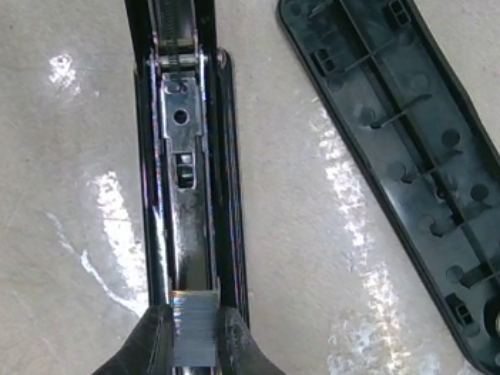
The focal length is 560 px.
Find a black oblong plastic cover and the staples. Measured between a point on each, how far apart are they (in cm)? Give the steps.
Black oblong plastic cover: at (432, 244), depth ~ 19.0 cm
Staples: at (194, 330), depth ~ 15.1 cm
Difference across the image ~ 8.4 cm
Depth difference = 19.0 - 15.1 = 3.9 cm
Distance = sqrt(difference across the image**2 + depth difference**2) = sqrt(8.4**2 + 3.9**2) = 9.3 cm
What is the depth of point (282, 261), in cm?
19.7
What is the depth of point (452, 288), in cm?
19.3
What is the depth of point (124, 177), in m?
0.194
